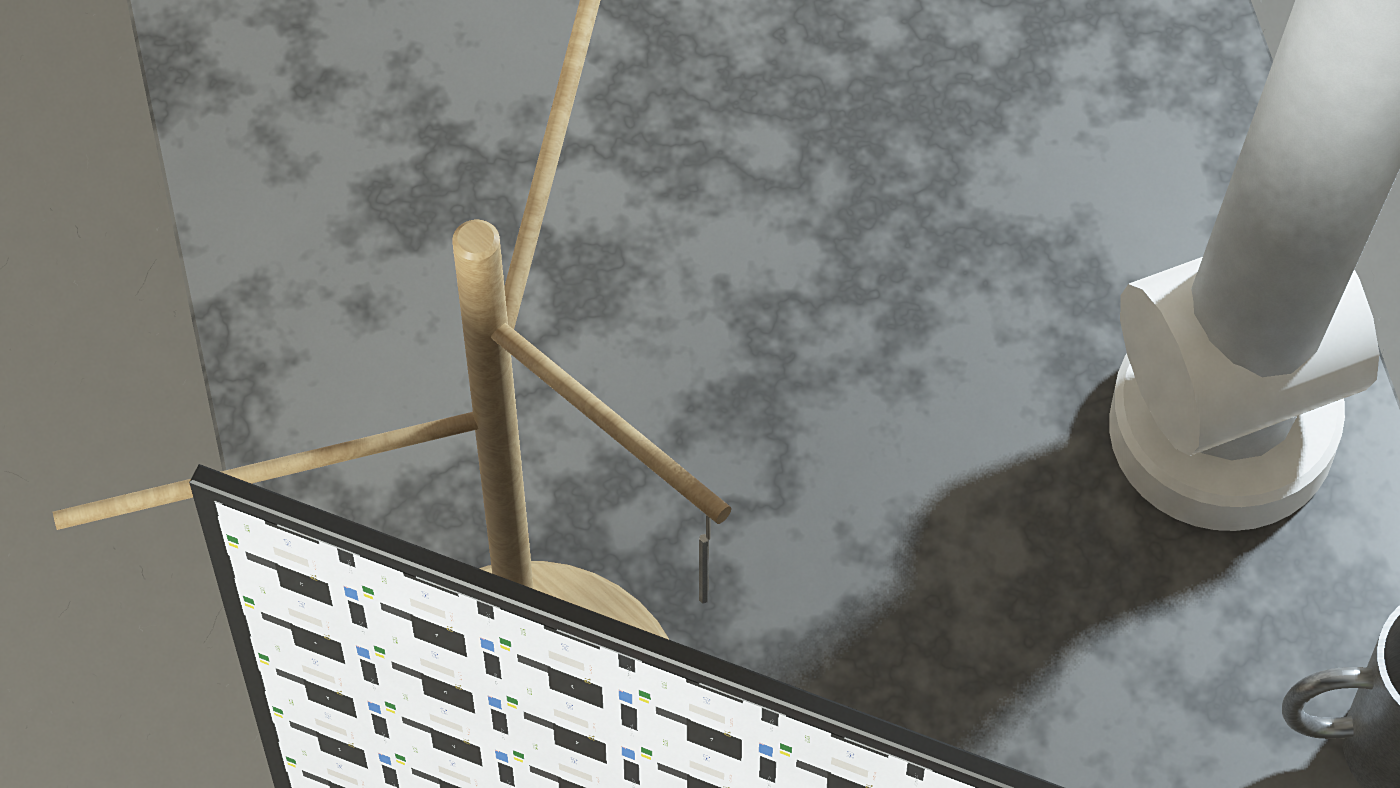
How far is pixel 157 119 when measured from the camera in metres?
1.94

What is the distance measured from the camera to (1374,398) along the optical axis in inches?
73.28

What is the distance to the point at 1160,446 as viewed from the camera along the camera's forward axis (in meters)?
1.81

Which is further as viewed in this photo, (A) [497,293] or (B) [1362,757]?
(B) [1362,757]

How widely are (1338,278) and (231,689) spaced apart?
47.13 inches

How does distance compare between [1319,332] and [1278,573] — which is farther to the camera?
[1278,573]

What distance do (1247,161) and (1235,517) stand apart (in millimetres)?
278

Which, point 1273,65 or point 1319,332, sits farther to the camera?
point 1319,332

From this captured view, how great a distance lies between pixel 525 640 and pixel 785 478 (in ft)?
1.75

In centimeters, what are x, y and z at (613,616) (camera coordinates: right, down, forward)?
(-4.2, 10.8, 179.1)

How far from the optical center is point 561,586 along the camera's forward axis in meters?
1.80

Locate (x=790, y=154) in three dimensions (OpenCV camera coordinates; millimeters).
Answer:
(47, -125, 1927)

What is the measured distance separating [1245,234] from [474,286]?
397 millimetres

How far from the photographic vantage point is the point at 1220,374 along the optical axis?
1.72 meters

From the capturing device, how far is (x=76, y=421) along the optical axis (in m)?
2.73

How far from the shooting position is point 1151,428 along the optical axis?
1814mm

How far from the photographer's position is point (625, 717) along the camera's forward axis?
1.35 meters
